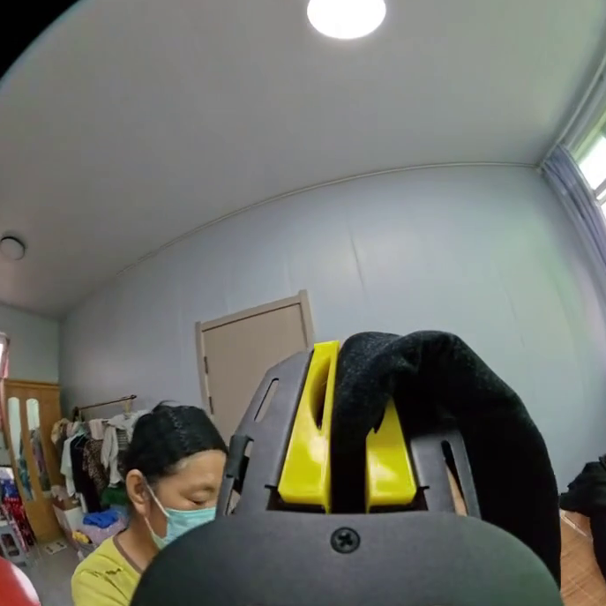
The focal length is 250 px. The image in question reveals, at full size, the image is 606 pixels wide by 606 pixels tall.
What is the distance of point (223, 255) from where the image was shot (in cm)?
258.2

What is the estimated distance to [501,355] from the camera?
1.53 m

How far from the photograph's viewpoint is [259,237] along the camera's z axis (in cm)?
252.2

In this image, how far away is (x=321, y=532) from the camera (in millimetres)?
37

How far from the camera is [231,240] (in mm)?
2596

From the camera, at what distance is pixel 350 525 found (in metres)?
0.04

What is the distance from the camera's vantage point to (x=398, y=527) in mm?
35
